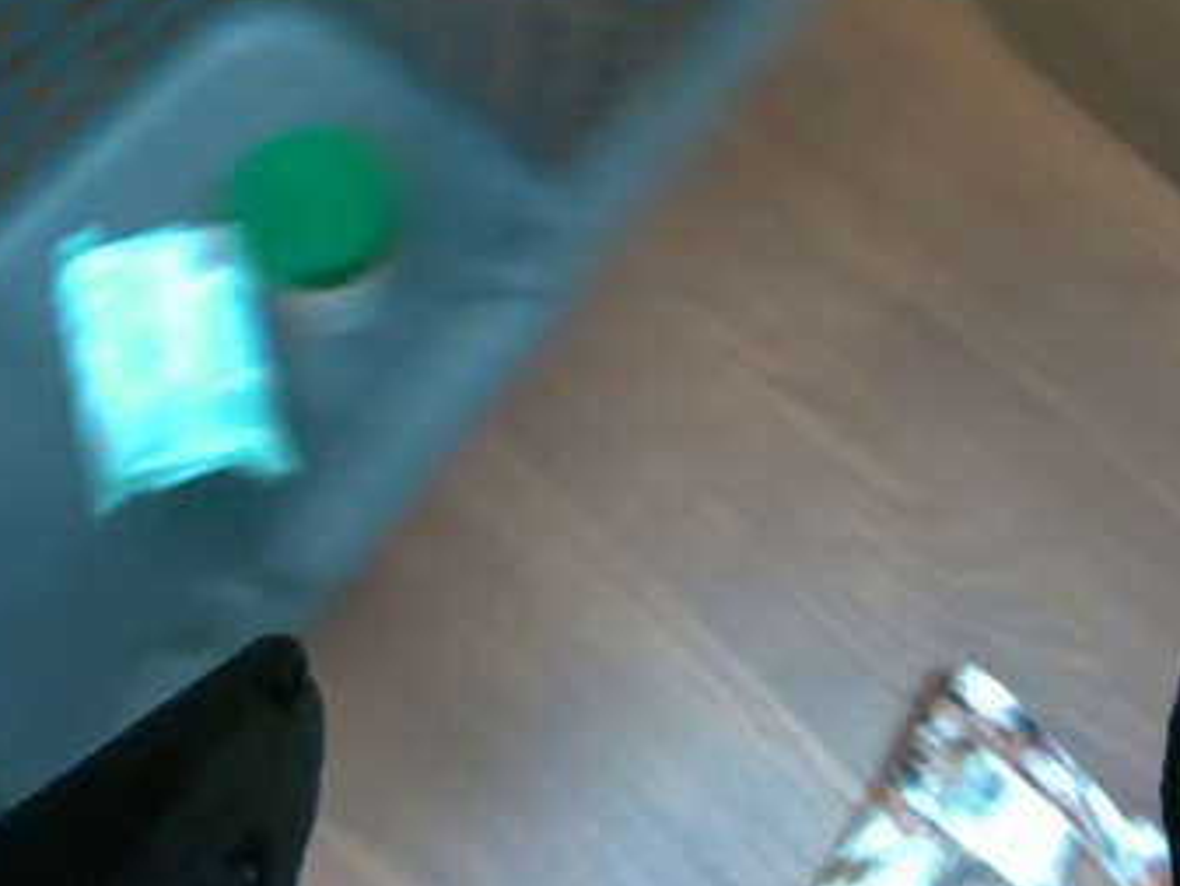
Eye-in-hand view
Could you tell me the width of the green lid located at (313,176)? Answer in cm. 6.6 cm wide.
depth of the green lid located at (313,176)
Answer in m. Roughly 0.462 m from the viewpoint.
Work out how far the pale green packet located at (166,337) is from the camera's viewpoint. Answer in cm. Around 48.9 cm.
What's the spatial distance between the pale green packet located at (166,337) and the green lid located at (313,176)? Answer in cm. Just about 10.2 cm.
